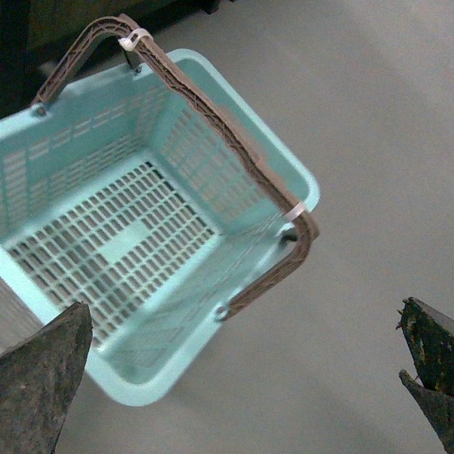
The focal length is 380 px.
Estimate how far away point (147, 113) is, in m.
0.540
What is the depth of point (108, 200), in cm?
58.4
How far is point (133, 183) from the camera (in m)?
0.614
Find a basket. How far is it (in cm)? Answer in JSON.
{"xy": [121, 198], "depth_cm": 59.8}
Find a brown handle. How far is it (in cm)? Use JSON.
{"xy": [121, 26], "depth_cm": 31.4}
